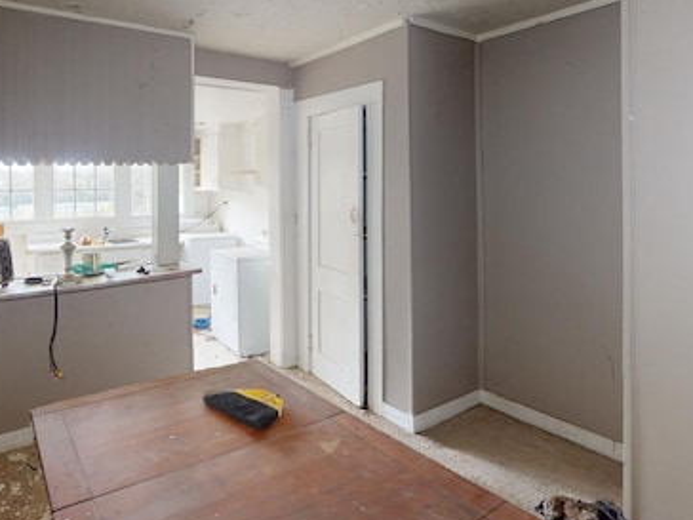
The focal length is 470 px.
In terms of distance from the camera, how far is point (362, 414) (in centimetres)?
307

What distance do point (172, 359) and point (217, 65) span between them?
6.46 ft

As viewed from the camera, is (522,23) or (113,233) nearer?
(522,23)

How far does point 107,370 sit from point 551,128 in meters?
2.86

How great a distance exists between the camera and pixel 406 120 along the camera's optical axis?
2.75m

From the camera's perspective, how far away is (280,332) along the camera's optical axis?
3.59 m

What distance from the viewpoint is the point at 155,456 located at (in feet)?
3.73

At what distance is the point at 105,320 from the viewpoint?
2.50m

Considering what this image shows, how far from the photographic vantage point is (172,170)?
281 cm

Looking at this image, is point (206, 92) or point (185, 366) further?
point (206, 92)

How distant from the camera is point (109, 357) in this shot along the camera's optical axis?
253 cm

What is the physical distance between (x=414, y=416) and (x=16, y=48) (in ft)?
9.72

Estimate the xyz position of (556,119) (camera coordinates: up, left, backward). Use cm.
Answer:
(78, -110, -286)

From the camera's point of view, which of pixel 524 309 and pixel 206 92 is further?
pixel 206 92

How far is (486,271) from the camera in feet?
10.7

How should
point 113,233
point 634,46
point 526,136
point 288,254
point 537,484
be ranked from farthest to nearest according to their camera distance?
point 113,233, point 288,254, point 526,136, point 537,484, point 634,46

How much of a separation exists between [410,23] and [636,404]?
2.09 metres

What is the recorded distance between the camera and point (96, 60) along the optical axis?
2.33 metres

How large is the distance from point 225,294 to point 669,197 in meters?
3.05

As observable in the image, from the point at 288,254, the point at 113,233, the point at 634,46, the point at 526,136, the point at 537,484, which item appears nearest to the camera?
the point at 634,46

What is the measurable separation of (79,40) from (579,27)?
2678 millimetres

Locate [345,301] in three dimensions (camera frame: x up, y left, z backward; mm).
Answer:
(-275, 45, -3210)

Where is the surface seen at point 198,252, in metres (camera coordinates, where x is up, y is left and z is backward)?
(0.08, 1.71, -5.13)
